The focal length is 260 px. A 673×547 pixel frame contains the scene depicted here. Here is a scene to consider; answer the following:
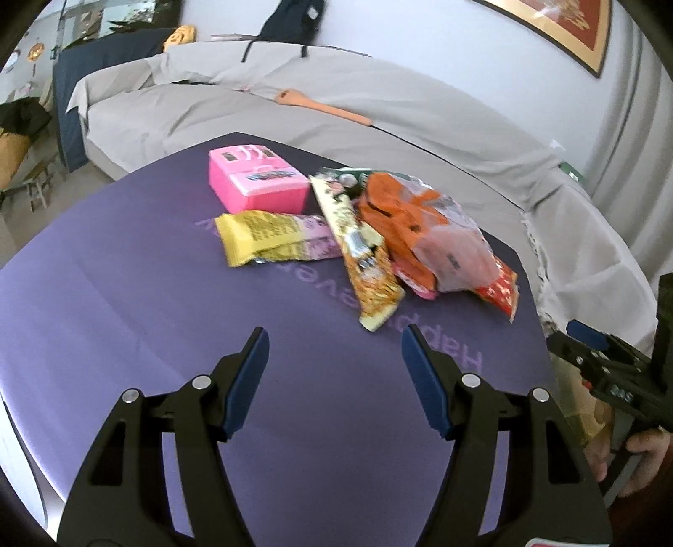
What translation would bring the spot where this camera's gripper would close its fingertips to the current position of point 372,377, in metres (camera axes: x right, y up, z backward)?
(0.027, -0.039, -0.032)

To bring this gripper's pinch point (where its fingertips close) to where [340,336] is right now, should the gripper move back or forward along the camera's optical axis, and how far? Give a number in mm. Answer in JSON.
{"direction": "forward", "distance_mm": 50}

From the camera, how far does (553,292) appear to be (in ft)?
1.19

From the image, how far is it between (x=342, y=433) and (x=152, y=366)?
12.2 centimetres

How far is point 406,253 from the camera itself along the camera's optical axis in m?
0.22

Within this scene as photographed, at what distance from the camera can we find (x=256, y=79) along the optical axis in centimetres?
93.3

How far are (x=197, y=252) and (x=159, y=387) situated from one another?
0.12m

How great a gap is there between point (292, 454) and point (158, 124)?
2.985ft

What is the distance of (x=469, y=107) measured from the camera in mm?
700

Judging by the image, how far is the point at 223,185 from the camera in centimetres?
23.8

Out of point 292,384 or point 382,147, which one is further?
point 382,147

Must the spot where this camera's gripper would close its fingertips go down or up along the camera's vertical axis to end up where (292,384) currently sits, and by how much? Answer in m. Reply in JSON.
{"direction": "down", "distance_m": 0.036}

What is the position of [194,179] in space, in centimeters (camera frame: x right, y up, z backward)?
(-17.5, 11.1, -27.8)

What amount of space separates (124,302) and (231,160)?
0.17 metres

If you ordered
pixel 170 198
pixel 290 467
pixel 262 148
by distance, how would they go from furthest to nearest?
pixel 262 148 > pixel 170 198 > pixel 290 467

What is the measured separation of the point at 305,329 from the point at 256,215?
0.341ft

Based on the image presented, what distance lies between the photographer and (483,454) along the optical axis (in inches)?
1.67

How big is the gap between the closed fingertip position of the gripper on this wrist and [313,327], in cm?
5.2

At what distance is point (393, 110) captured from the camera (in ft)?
2.66

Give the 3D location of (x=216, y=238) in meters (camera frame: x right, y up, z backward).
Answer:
(-0.106, 0.027, -0.216)

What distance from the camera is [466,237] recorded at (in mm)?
198

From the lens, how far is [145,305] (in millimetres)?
148

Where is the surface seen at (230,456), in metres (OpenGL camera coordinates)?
(-0.055, -0.100, -0.102)

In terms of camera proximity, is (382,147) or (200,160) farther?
(382,147)

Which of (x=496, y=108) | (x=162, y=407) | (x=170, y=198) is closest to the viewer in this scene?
(x=162, y=407)

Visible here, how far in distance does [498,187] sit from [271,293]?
0.93m
